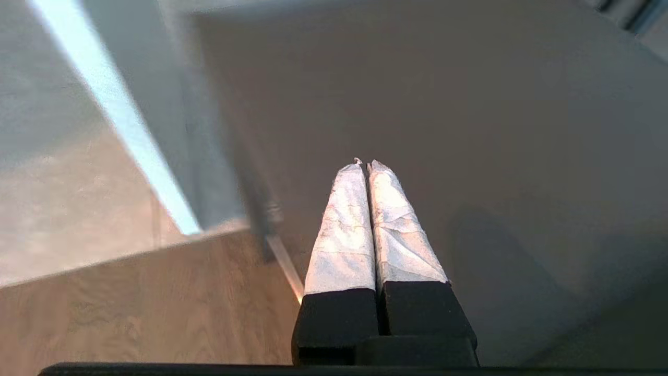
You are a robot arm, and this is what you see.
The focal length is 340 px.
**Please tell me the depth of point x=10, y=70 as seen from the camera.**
I'd estimate 102.1 centimeters.

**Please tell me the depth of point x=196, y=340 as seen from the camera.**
I'd estimate 68.1 centimeters.

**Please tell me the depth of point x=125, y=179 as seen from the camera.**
I'd estimate 85.8 centimeters.

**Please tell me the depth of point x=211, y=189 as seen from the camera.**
I'd estimate 86.8 centimeters.

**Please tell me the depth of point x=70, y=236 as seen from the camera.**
I'd estimate 76.5 centimeters.

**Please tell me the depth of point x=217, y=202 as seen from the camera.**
I'd estimate 85.0 centimeters.

